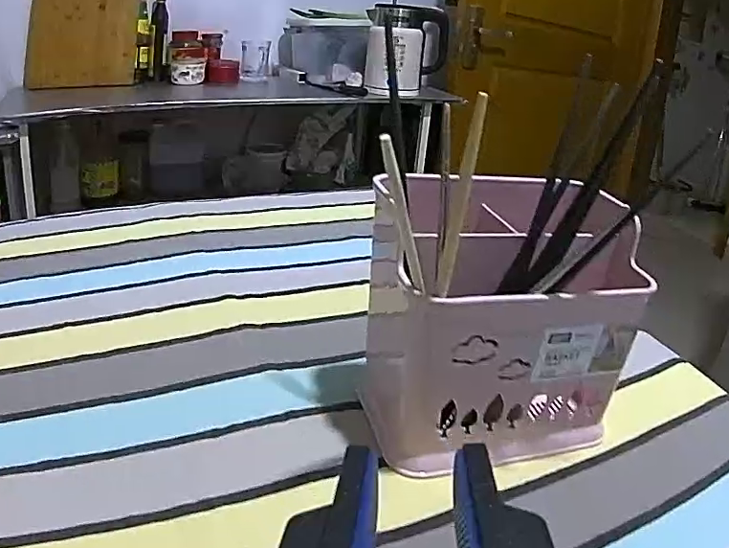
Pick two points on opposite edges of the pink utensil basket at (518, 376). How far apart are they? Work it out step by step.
Real size ≈ 17.1 cm
Opposite edges: (499, 462), (519, 178)
Size in pixels = √((519 - 499)² + (462 - 178)²) = 285 px
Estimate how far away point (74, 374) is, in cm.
34.7
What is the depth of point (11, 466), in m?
0.27
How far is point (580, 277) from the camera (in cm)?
34.5
